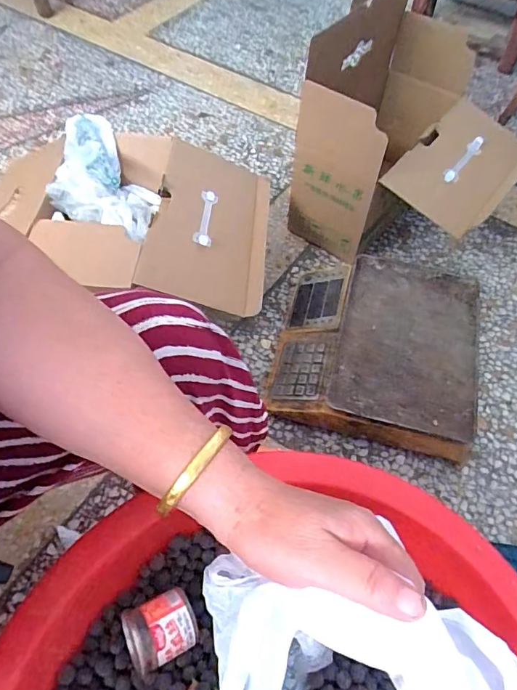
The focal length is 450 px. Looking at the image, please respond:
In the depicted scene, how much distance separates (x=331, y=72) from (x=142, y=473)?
2.828 feet

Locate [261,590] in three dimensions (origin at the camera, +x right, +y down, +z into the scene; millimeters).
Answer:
(2, 139, 251)

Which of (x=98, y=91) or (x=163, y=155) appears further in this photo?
(x=98, y=91)

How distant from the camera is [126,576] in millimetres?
450

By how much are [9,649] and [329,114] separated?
81.2 cm

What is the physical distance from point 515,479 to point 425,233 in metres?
0.588

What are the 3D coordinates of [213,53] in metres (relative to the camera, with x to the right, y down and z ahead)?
(-0.147, -0.973, 1.517)

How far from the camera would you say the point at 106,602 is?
0.438 meters

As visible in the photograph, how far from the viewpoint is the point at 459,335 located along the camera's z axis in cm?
77.5

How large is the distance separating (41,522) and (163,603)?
1.253 feet

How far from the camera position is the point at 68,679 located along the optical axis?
1.334ft

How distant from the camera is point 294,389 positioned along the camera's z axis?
77.3cm

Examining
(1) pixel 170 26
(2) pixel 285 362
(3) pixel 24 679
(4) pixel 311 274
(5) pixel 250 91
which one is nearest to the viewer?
(3) pixel 24 679

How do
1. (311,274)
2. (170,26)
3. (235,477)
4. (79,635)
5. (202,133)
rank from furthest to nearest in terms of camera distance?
(170,26)
(202,133)
(311,274)
(79,635)
(235,477)

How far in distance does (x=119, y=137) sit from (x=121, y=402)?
0.812 m

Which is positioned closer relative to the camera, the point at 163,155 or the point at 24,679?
the point at 24,679

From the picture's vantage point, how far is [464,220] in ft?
2.645

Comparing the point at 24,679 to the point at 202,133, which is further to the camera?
the point at 202,133

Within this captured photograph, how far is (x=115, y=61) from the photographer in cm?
148.6

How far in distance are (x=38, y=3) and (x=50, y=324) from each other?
2008 mm

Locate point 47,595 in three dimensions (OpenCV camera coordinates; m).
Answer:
(-0.178, 0.212, 0.384)

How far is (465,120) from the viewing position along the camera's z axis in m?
0.907

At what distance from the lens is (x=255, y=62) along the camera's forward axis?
57.76 inches
